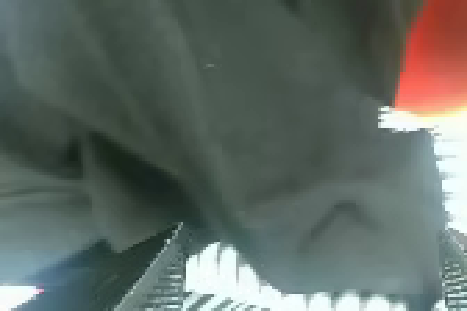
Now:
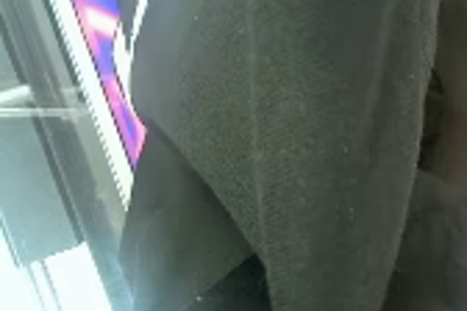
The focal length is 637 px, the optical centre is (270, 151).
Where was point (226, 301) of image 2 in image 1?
on the gripper
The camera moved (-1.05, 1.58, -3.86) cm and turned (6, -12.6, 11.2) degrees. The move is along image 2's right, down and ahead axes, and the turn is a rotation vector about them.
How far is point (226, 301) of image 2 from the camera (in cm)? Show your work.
Match in image 1: it moves with the camera, so can't triangulate
Estimated depth ≈ 11.6 cm
